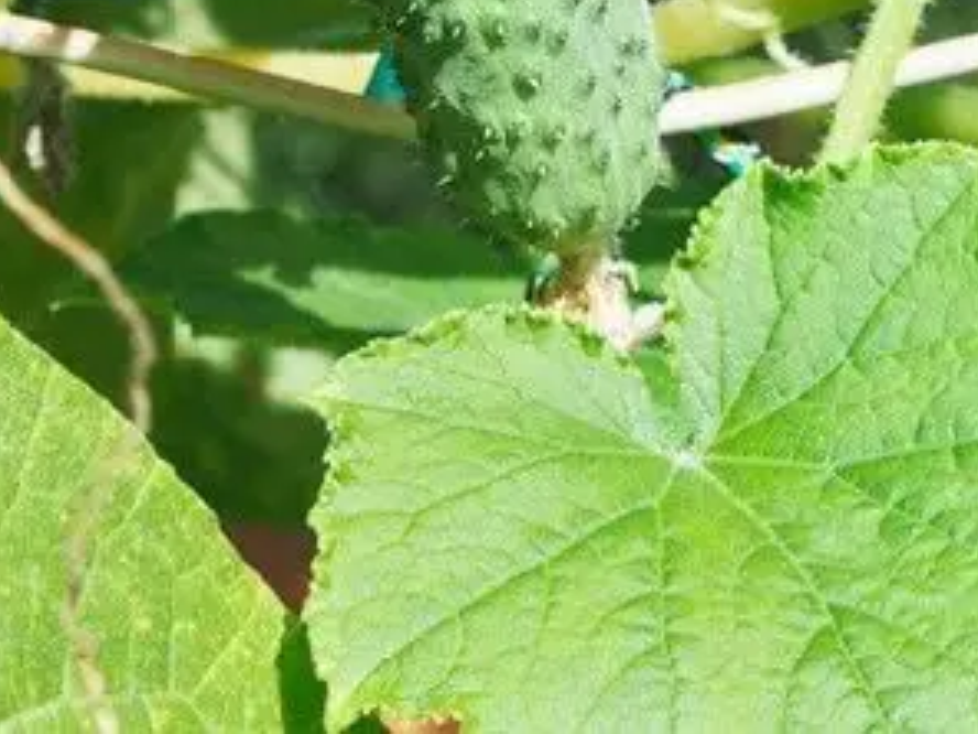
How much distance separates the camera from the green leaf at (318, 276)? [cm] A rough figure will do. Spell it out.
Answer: Eighty centimetres
